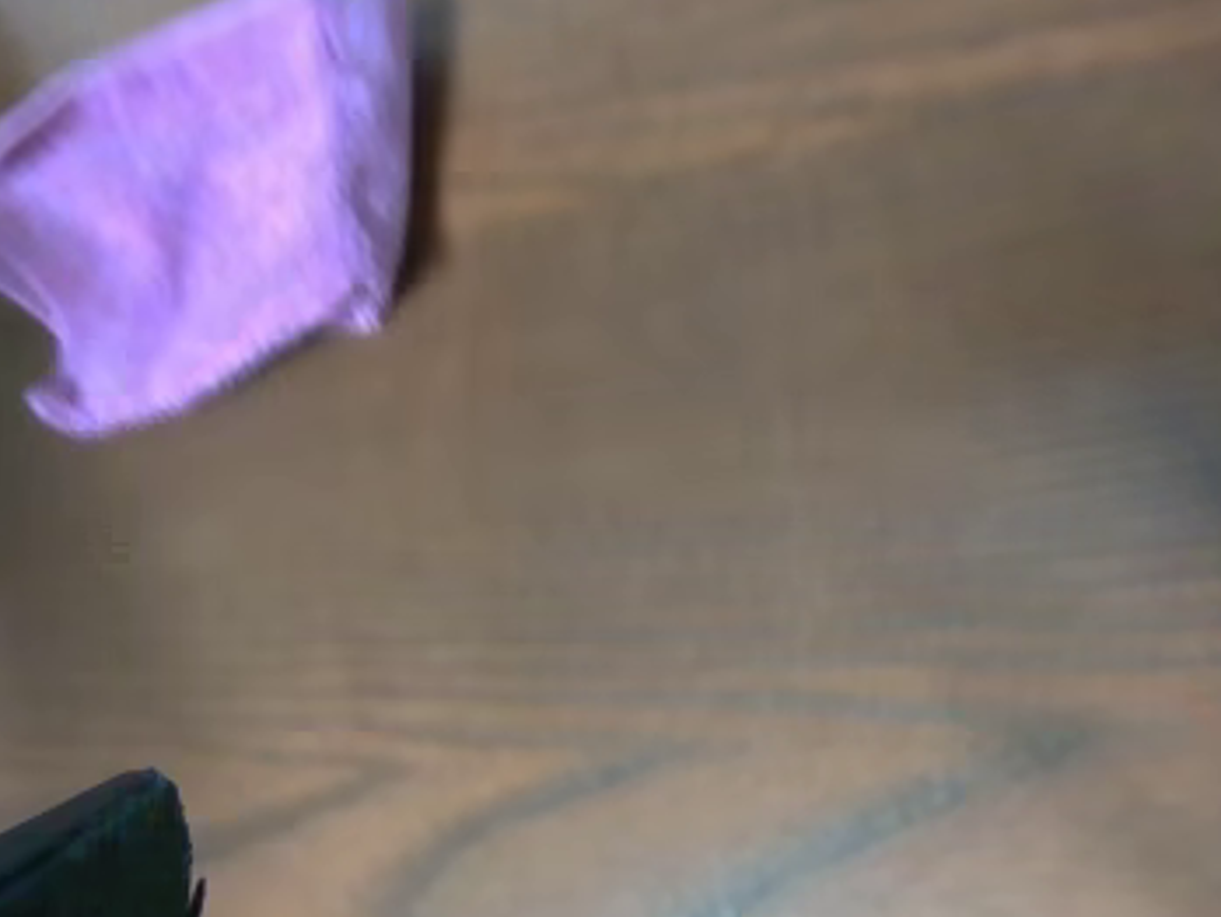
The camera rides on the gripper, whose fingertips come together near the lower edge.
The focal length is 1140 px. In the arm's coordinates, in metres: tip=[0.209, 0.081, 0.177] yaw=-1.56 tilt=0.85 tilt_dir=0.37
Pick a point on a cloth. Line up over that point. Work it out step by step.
Cloth: at (187, 183)
Spot straight below the gripper: (1036, 878)
Error right in the picture ~ -0.265 m
Error up in the picture ~ 0.224 m
Picture right, in the arm's axes = (cos(yaw), sin(yaw)) = (cos(-1.56), sin(-1.56)) = (0.011, -1.000)
Picture up, in the arm's axes = (-sin(yaw), cos(yaw)) = (1.000, 0.011)
Move = error right * picture right + error up * picture up = -0.265 * (0.011, -1.000) + 0.224 * (1.000, 0.011) = (0.221, 0.267) m
Target = tip + move = (0.209, 0.081) + (0.221, 0.267) = (0.430, 0.348) m
Distance to move = sqrt(0.221**2 + 0.267**2) = 0.347 m
Lined up before the move (within 0.02 m)? 0.347 >= 0.02, so no
